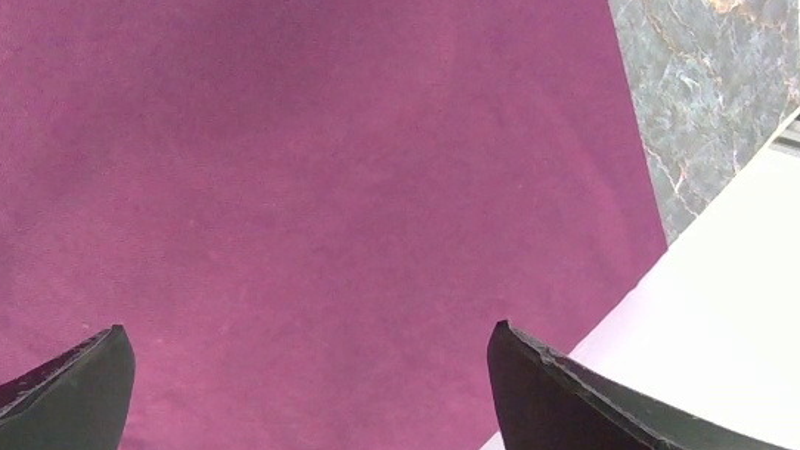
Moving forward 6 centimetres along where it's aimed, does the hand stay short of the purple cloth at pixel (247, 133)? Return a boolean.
true

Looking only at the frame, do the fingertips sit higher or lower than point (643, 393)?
higher

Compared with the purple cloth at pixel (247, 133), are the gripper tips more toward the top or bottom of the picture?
bottom

